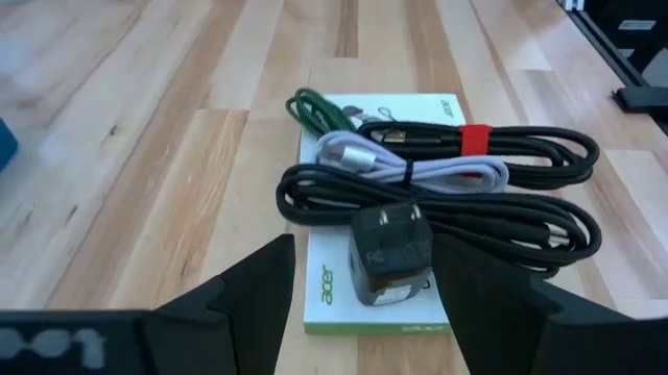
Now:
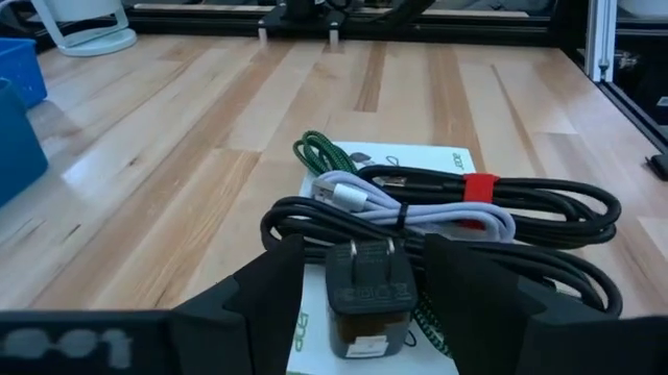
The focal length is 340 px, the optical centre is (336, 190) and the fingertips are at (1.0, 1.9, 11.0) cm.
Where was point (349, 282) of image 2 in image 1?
[378, 245]
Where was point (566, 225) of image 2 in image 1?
[553, 170]
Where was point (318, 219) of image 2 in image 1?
[333, 184]
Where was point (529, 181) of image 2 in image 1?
[518, 130]
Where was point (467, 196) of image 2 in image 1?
[464, 148]
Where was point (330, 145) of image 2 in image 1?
[323, 101]
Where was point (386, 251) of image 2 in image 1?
[411, 215]
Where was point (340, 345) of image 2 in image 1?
[369, 295]
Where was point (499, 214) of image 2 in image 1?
[496, 165]
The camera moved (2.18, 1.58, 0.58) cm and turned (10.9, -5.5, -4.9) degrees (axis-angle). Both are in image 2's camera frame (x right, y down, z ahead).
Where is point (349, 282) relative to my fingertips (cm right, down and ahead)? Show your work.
Match in image 1: (378, 245)
Lens distortion: small
With the camera's turn undone = (378, 245) rotated by (-10.9, 5.5, 4.9) degrees = (407, 321)
Parallax in x = 407 - 349 = 58 px
Pixels from centre = 407 - 336 = 71 px
Depth = (focal length * move right - pixels from centre * move ahead) / parallax = (340 * 2.18 - 71 * 0.58) / 58 = (741.2 - 41.18) / 58 = 700.02 / 58 = 12.1 cm
Right of the camera = (x - centre x) * depth / focal length = (349 - 336) * 12.1 / 340 = 0.5 cm
Down from the camera = (y - centre y) * depth / focal length = (282 - 190) * 12.1 / 340 = 3.3 cm
From the fingertips = (right, down, depth) - fingertips = (0.5, 3.3, 12.1) - (1.0, 1.9, 11.0) = (-0.5, 1.4, 1.1) cm
Between the fingers? maybe
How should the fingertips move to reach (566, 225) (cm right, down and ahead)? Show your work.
Match in image 1: (553, 170)
Lens distortion: small
With the camera's turn undone = (553, 170) rotated by (-10.9, 5.5, 4.9) degrees = (603, 258)
Parallax in x = 603 - 566 = 37 px
Pixels from centre = 603 - 336 = 267 px
Depth = (focal length * move right - pixels from centre * move ahead) / parallax = (340 * 2.18 - 267 * 0.58) / 37 = (741.2 - 154.86) / 37 = 586.34 / 37 = 15.8 cm
Right of the camera = (x - centre x) * depth / focal length = (566 - 336) * 15.8 / 340 = 10.7 cm
Down from the camera = (y - centre y) * depth / focal length = (225 - 190) * 15.8 / 340 = 1.6 cm
From the fingertips = (right, down, depth) - fingertips = (10.7, 1.6, 15.8) - (1.0, 1.9, 11.0) = (9.7, -0.3, 4.8) cm
Between the fingers? no
